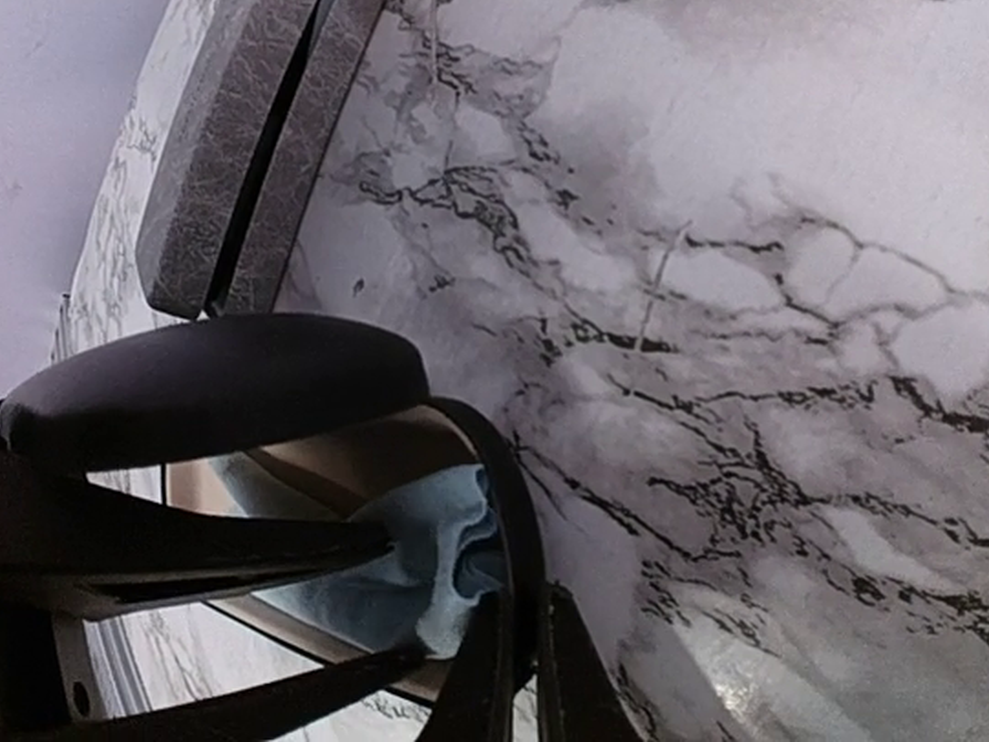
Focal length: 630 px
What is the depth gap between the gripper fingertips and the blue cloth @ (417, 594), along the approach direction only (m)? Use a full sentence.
The blue cloth lies ahead of the gripper tips, along the gripper axis, by 0.015 m.
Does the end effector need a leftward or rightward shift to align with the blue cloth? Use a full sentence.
To reach the blue cloth, the hand has to go left.
